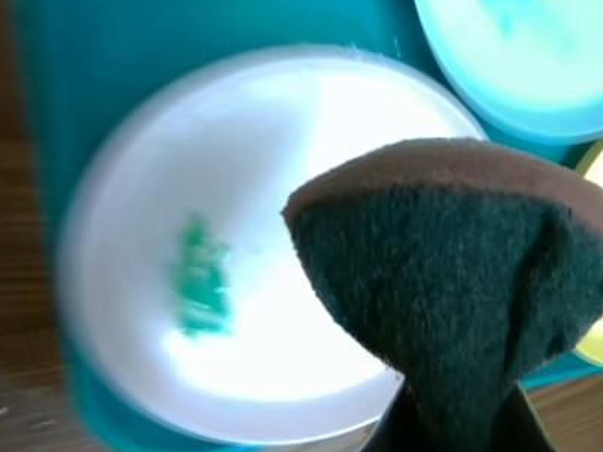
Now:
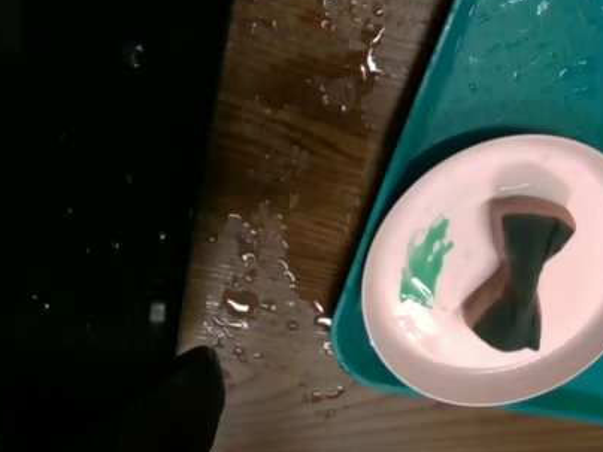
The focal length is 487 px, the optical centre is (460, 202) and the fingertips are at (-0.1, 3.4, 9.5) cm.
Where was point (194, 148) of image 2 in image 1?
out of view
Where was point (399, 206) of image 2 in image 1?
[102, 217]
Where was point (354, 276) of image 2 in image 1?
[73, 342]
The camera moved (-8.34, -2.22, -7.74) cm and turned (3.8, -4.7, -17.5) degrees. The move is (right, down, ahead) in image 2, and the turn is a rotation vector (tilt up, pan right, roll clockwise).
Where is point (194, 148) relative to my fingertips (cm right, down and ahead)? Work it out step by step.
Match in image 1: out of view, so can't triangulate
Estimated depth ~ 24.0 cm
Right of the camera = (x - centre x) * depth / focal length = (194 - 460) * 24.0 / 487 = -13.1 cm
Down from the camera = (y - centre y) * depth / focal length = (148 - 202) * 24.0 / 487 = -2.7 cm
From the fingertips = (right, down, depth) - fingertips = (-13.1, -2.7, 24.0) - (-0.1, 3.4, 9.5) = (-13.0, -6.1, 14.5) cm
Would the fingertips close on that exact spot? no
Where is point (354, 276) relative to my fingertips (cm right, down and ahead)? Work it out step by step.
Match in image 1: (73, 342)
Lens distortion: small
With the camera's turn undone = (73, 342) rotated by (-3.8, 4.7, 17.5) degrees = (103, 255)
Disparity in x = 103 - 354 = -251 px
Pixels from centre = 103 - 460 = -357 px
Depth = (focal length * move right - pixels from centre * move ahead) / disparity = (487 * (-8.34) - (-357) * (-7.74)) / (-251) = (-4061.58 - 2763.18) / (-251) = -6824.76 / (-251) = 27.2 cm
Right of the camera = (x - centre x) * depth / focal length = (354 - 460) * 27.2 / 487 = -5.9 cm
Down from the camera = (y - centre y) * depth / focal length = (276 - 202) * 27.2 / 487 = 4.1 cm
From the fingertips = (right, down, depth) - fingertips = (-5.9, 4.1, 27.2) - (-0.1, 3.4, 9.5) = (-5.8, 0.7, 17.7) cm
Would the fingertips close on that exact spot? no
